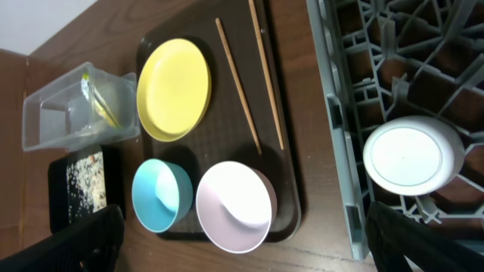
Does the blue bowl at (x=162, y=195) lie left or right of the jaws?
left
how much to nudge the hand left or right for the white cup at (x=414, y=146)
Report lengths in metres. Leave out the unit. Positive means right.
0.125
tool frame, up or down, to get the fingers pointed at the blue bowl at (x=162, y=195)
down
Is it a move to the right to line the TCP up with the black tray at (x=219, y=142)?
no
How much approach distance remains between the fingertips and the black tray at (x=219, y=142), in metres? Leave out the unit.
0.284
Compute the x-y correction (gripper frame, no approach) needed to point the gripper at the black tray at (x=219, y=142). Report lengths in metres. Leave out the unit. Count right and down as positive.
[-0.034, 0.105]
